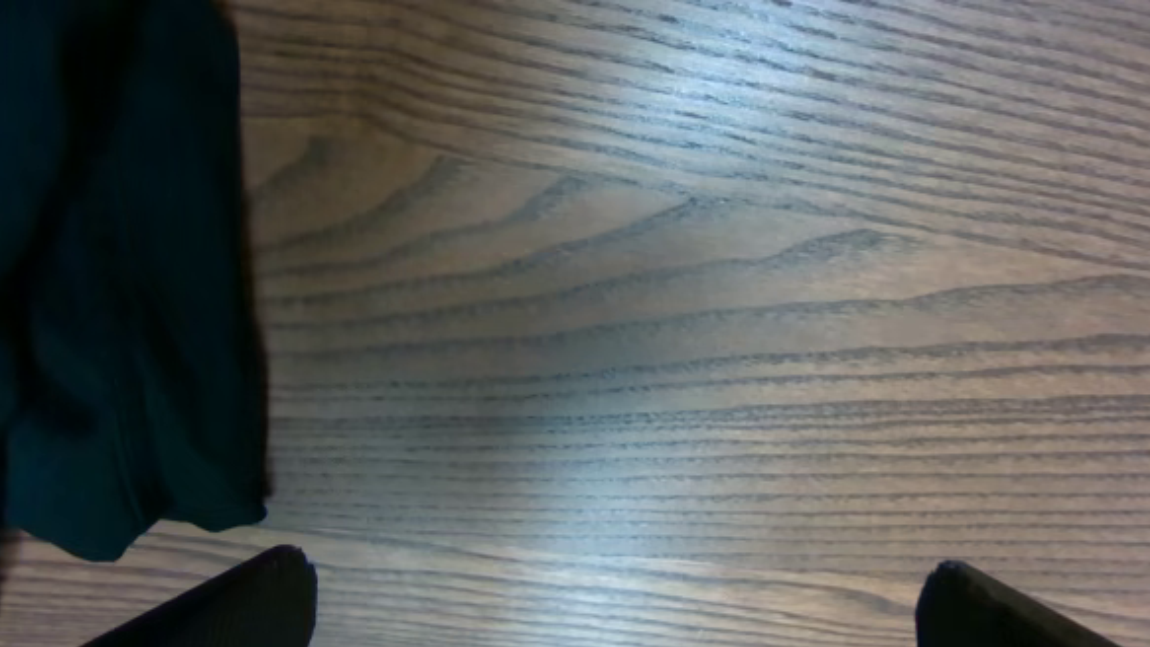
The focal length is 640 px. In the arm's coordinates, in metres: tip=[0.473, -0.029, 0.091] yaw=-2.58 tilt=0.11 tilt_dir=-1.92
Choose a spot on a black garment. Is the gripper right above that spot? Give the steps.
Black garment: at (127, 403)
Where the gripper would land: (589, 350)
Error right in the picture ≈ -0.113 m
Error up in the picture ≈ -0.002 m
Picture right, in the arm's axes = (cos(yaw), sin(yaw)) = (cos(-2.58), sin(-2.58)) = (-0.846, -0.533)
Picture up, in the arm's axes = (-sin(yaw), cos(yaw)) = (0.533, -0.846)
Move = error right × picture right + error up × picture up = -0.113 × (-0.846, -0.533) + (-0.002) × (0.533, -0.846) = (0.095, 0.062) m
New position = tip + move = (0.473, -0.029) + (0.095, 0.062) = (0.568, 0.033) m
Length of the move = √(0.095² + 0.062²) = 0.113 m
Lined up (within 0.02 m)? 0.113 ≥ 0.02, so no
